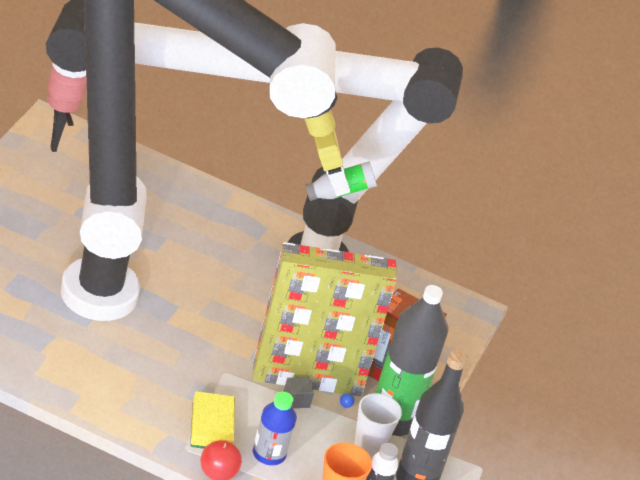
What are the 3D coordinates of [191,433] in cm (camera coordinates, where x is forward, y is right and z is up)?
(377.7, -22.0, -33.2)

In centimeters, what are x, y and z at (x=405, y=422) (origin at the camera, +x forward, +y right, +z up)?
(385.8, 15.0, -31.9)

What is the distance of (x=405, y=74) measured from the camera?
3840mm

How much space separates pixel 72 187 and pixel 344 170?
0.654 m

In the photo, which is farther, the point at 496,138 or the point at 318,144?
the point at 496,138

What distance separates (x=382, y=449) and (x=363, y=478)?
0.200ft

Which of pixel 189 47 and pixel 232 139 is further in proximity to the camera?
pixel 232 139

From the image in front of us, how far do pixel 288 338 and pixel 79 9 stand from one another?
27.33 inches

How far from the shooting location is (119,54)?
11.797 feet

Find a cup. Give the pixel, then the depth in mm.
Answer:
(376,421), 3847 mm

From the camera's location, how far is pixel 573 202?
5531 mm

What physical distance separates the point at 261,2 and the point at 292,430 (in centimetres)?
238.2

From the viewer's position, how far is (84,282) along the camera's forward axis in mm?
3941

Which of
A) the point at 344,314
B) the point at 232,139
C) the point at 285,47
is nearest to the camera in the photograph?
the point at 285,47

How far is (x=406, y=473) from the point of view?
3765mm

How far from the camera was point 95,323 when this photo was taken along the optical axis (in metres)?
3.941

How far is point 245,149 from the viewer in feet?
17.813

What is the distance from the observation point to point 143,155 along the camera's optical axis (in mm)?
4315
